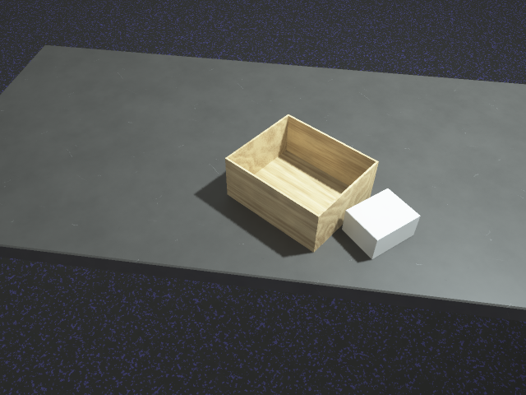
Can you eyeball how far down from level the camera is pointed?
Around 46 degrees
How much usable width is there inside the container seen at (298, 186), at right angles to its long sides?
Around 13.3 cm
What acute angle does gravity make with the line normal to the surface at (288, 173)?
Around 0 degrees
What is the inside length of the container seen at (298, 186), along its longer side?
Around 15.8 cm
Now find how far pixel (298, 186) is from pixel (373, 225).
Around 14.8 cm
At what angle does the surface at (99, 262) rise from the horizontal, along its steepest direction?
Around 89 degrees
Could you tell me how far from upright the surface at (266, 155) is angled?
Around 0 degrees
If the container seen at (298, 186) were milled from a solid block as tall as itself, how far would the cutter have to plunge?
Around 6.9 cm
